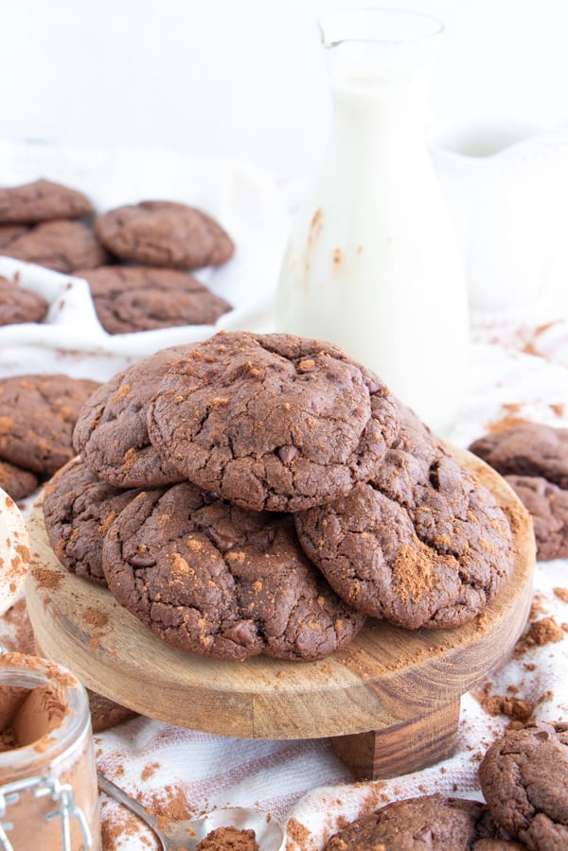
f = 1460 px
how far away is the glass jar located at (x=381, y=221) from the camera in this shot
Report lengths in cm.
Depth: 60.7 cm.
How far do you reckon the stack of chocolate cookie located at (x=271, y=502) is from the wooden cake stand located at (x=276, y=695) in cm?
It's about 5.9 cm.
Give me the range from the camera to the wooden cake stand. Report lengths in cm.
44.8 cm or so.
Width of the wooden cake stand please. Report lengths in cm.
About 14.2 cm.
Tell me if the stack of chocolate cookie located at (x=271, y=502) is wider than 29 cm. Write 1 for yes and 0 for no.
0
